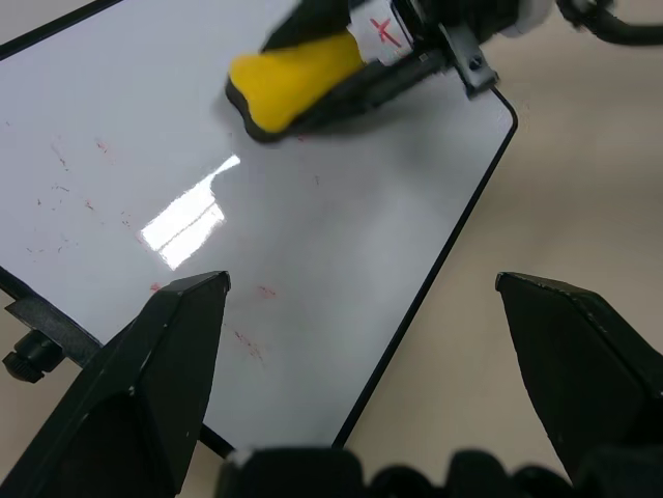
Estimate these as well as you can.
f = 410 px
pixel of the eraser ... (296,83)
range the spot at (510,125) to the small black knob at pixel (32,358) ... 276 millimetres
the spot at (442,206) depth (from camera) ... 220 millimetres
